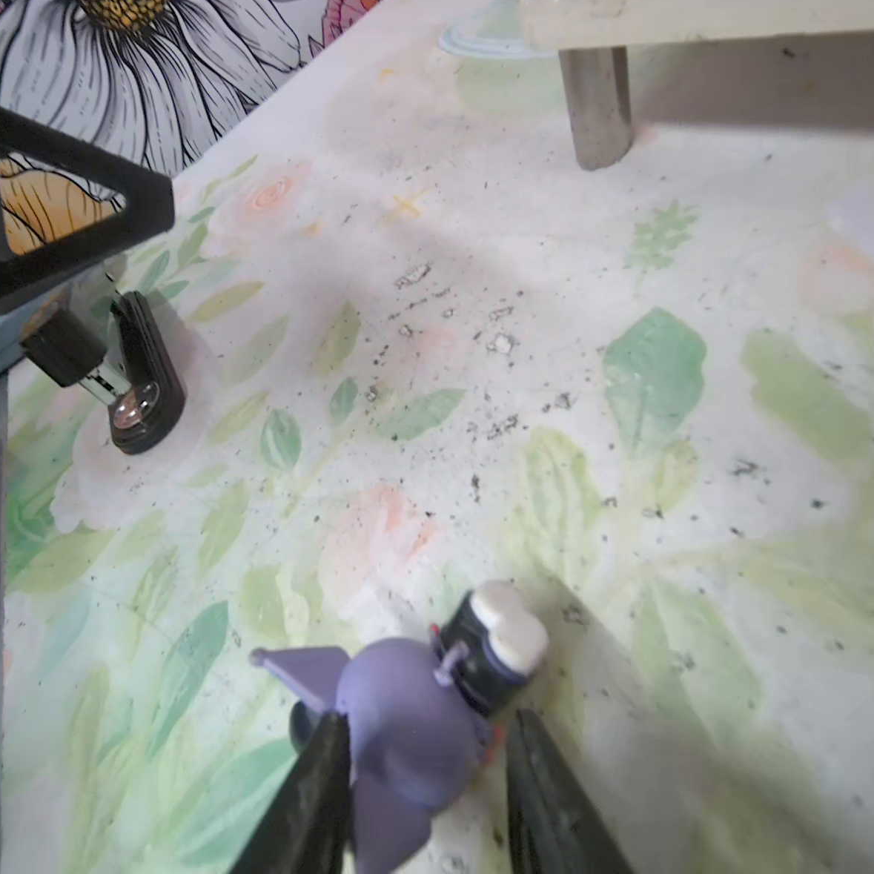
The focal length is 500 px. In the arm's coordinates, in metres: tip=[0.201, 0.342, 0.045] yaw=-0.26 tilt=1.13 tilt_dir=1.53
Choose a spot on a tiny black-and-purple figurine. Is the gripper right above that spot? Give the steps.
Tiny black-and-purple figurine: at (419, 696)
Spot straight below the gripper: (437, 745)
Offset right in the picture ≈ -0.003 m
Offset up in the picture ≈ 0.008 m
Picture right, in the arm's axes = (cos(yaw), sin(yaw)) = (cos(-0.26), sin(-0.26)) = (0.966, -0.257)
Picture up, in the arm's axes = (-sin(yaw), cos(yaw)) = (0.257, 0.966)
Move = offset right × picture right + offset up × picture up = -0.003 × (0.966, -0.257) + 0.008 × (0.257, 0.966) = (-0.001, 0.008) m
New position = tip + move = (0.201, 0.342) + (-0.001, 0.008) = (0.200, 0.350) m
Distance to move = √((-0.001)² + 0.008²) = 0.008 m
Lined up (within 0.02 m)? 0.008 < 0.02, so yes
